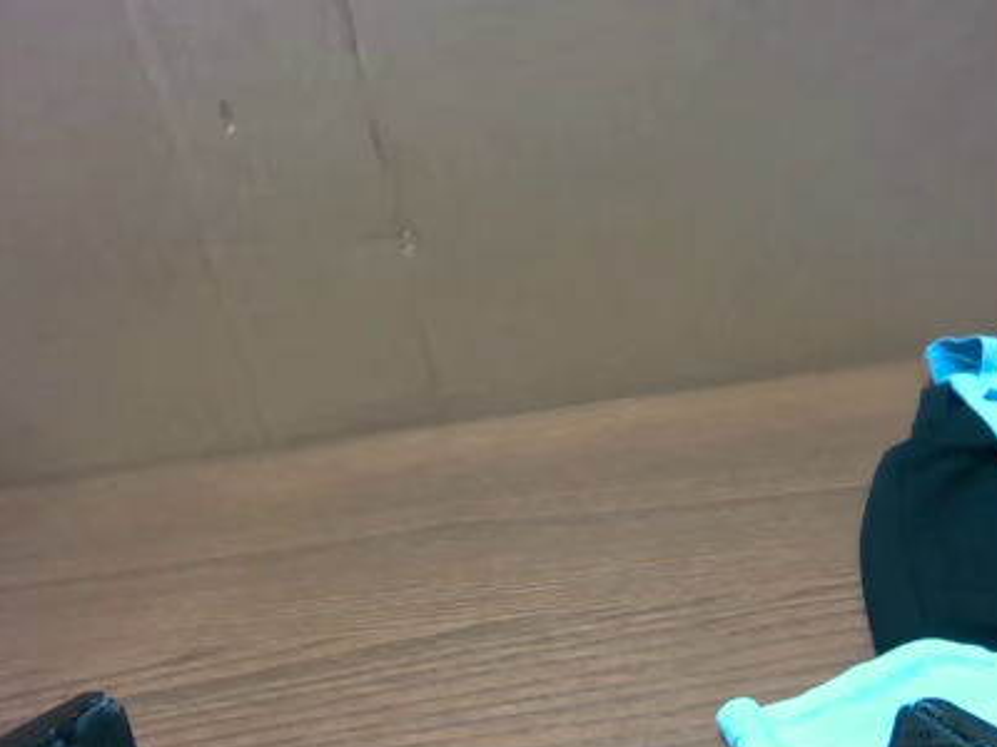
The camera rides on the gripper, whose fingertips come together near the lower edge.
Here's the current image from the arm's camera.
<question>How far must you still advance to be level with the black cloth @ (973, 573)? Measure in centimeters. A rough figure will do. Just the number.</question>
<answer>24</answer>
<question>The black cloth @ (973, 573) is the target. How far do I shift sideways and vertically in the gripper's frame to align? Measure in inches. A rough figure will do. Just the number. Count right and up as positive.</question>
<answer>(+8, -5)</answer>
